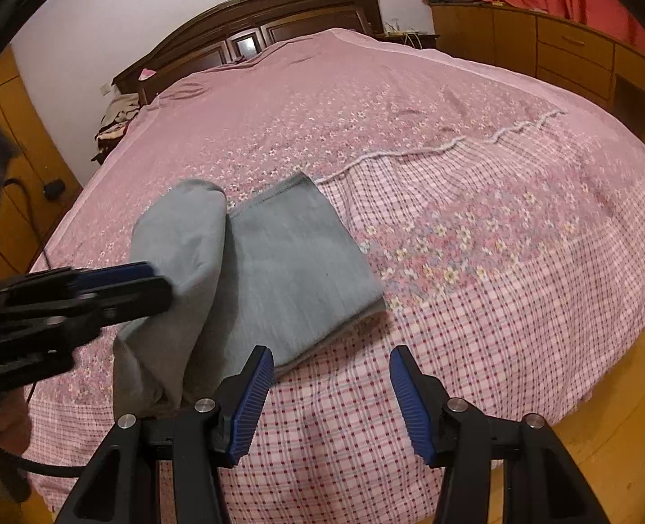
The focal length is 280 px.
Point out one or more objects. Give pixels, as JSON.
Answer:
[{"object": "dark wooden headboard", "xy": [250, 28]}]

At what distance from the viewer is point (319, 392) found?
0.156 meters

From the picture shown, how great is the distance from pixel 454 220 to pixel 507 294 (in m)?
0.071

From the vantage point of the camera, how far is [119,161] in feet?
2.573

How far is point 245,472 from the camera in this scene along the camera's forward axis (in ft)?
0.424

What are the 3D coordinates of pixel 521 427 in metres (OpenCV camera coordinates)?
(0.060, 0.049, 0.057)

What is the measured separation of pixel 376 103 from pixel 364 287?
0.355 metres

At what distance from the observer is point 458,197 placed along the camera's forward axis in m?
0.212

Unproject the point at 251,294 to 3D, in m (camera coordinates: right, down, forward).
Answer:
(-0.050, 0.023, 0.191)

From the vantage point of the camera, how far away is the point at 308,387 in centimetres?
16.0

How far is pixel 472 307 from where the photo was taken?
6.29 inches

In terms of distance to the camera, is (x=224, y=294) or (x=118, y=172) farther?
(x=118, y=172)

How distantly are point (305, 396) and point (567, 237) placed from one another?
242 mm

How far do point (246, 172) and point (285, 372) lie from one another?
258 mm

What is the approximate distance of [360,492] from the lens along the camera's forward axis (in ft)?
0.379

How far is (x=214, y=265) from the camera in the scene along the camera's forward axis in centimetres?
17.2

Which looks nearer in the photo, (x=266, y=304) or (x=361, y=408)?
(x=361, y=408)

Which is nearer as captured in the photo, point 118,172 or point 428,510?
point 428,510
